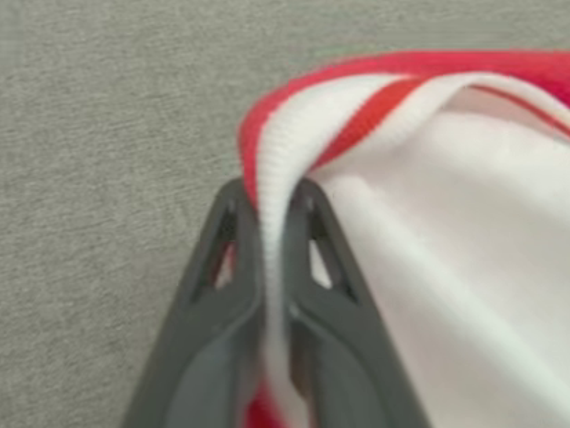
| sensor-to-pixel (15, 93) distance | 8.6 inches |
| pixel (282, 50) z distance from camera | 9.7 inches |
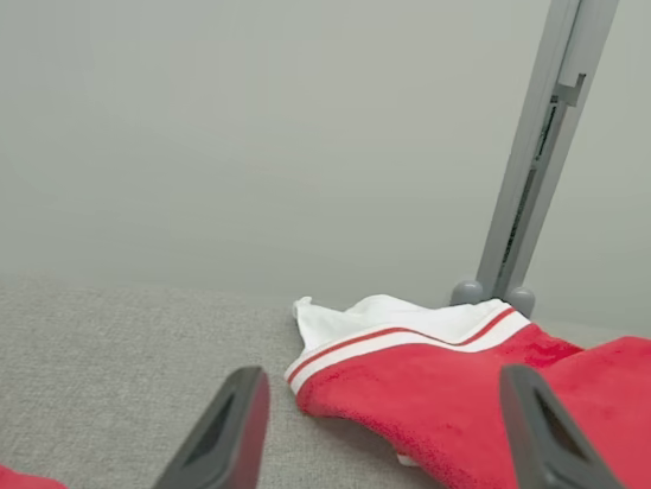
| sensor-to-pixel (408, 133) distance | 26.4 inches |
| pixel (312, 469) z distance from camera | 9.2 inches |
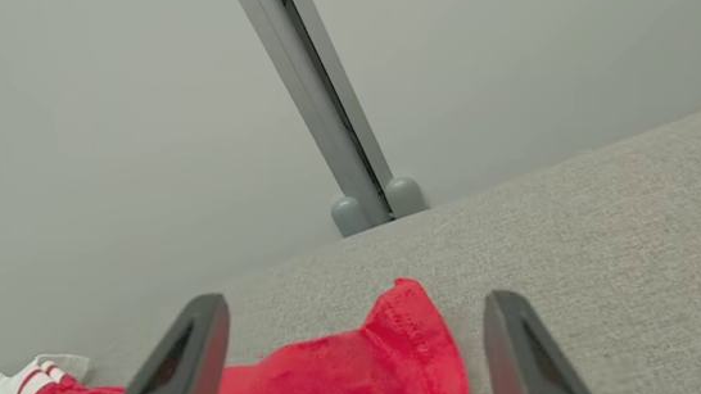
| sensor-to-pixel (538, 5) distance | 25.3 inches |
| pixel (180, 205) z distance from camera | 30.4 inches |
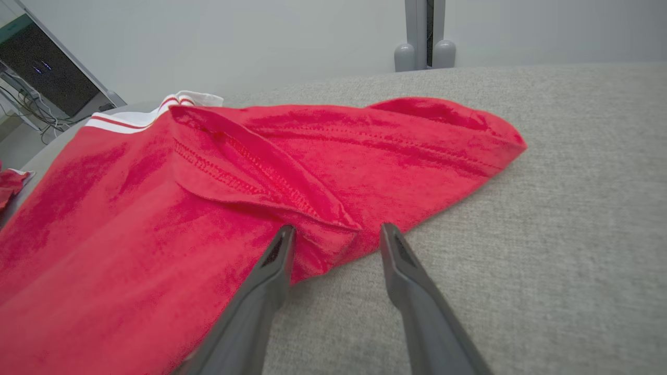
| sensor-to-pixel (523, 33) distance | 11.3 inches |
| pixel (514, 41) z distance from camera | 11.4 inches |
